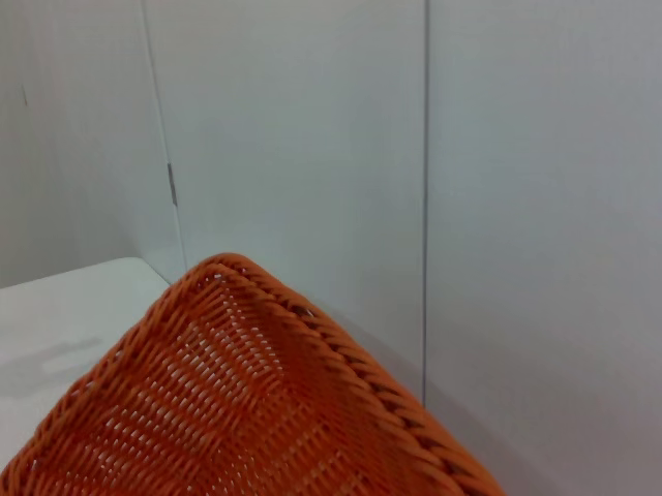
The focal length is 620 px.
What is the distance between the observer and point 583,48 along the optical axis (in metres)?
0.225

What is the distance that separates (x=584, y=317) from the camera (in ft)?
0.853

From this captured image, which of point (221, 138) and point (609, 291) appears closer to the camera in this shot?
point (609, 291)

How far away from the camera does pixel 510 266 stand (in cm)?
28.5

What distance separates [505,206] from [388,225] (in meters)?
0.089

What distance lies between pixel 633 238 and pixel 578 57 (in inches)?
2.71

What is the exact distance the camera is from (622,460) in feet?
0.872

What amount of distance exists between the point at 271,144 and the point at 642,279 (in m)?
0.276

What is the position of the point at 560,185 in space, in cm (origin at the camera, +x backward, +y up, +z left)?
(-25.1, 2.6, -8.8)

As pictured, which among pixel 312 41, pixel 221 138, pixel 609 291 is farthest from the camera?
pixel 221 138

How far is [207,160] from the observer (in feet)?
1.825

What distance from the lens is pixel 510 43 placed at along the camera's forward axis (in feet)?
0.820

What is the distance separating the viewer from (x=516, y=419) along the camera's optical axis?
1.024 feet

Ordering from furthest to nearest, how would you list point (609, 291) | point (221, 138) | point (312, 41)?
point (221, 138) > point (312, 41) > point (609, 291)

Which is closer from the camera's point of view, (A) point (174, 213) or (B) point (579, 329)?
(B) point (579, 329)

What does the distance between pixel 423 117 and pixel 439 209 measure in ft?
0.151

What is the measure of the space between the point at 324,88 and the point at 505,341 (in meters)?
0.176

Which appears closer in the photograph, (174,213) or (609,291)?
(609,291)

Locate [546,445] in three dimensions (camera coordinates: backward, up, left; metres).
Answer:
(-0.300, -0.093, -0.099)

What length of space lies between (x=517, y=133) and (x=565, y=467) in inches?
6.16

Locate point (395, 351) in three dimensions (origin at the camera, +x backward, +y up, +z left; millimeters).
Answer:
(-385, -63, -35)

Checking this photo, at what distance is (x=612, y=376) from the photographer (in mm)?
257

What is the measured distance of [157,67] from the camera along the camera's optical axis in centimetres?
59.4
